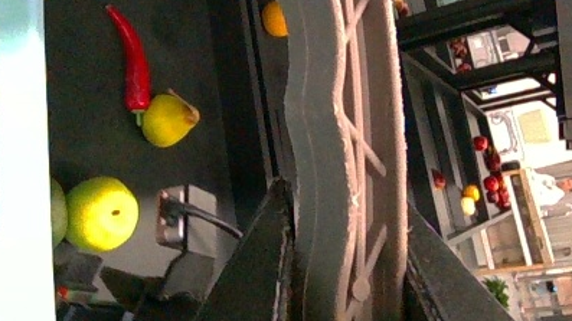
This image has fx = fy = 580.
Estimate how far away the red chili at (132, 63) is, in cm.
78.3
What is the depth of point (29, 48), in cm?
27.1
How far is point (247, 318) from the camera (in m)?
0.07
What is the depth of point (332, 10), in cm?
8.0
